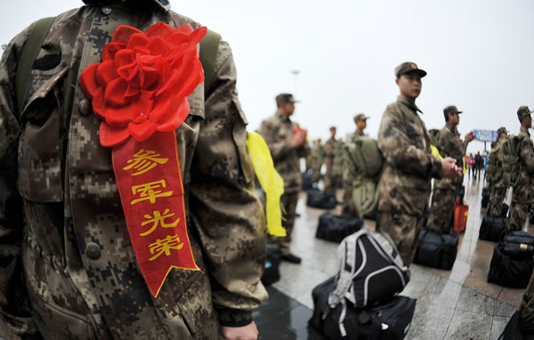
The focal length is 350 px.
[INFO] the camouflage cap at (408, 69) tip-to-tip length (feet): 0.9
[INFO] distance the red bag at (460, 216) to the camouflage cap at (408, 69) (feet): 4.4
